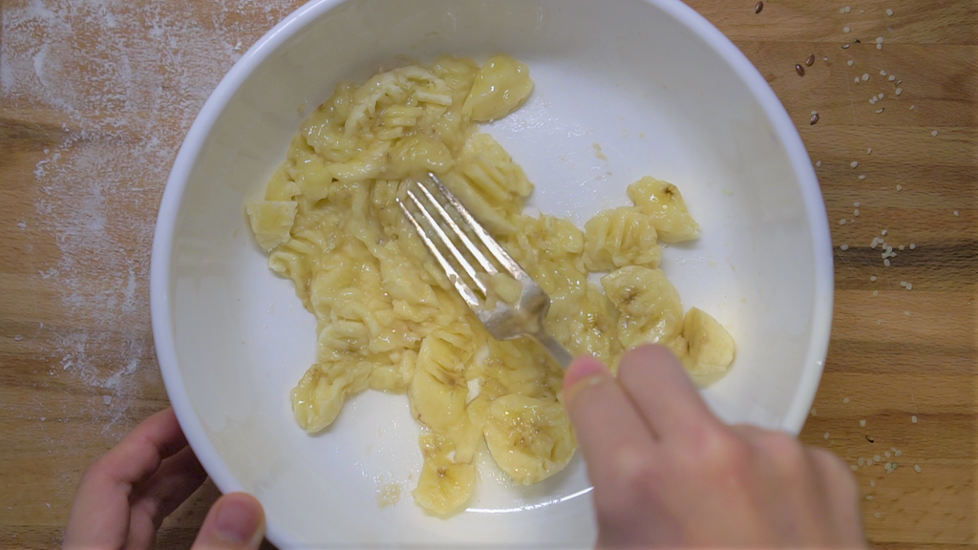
The mashed banana width? [mm]
Answer:
About 180mm
What distance separates the banana slice located at (440,381) from the camera? [mm]
Answer:
About 275mm
From the image, estimate how long the banana slice located at (440,381) really is. [mm]
Answer:
About 36mm
To pick up the silver fork, how wide is it across? [mm]
Answer:
About 21mm
Would the banana piece located at (529,437) go between two walls 80mm apart? Write 1 for yes and 0 for no.
Answer:
1
Not the length, the width: how wide is the banana slice located at (440,381)? [mm]
Answer:
About 20mm
